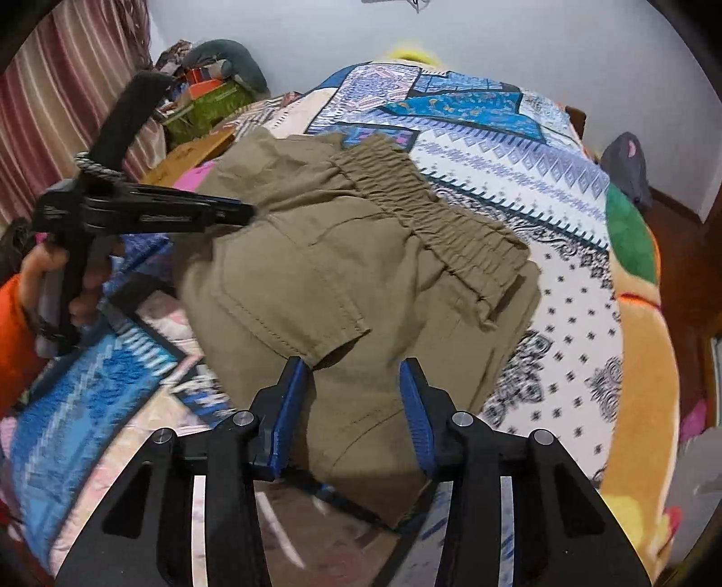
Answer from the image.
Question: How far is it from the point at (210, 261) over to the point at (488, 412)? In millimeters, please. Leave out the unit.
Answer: 193

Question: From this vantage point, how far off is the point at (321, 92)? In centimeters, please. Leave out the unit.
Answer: 51.5

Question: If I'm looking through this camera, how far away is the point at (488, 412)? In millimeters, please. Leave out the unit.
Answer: 138

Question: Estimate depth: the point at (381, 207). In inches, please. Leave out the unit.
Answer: 6.6

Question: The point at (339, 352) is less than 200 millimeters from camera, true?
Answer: yes

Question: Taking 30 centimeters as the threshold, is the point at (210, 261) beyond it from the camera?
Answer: no

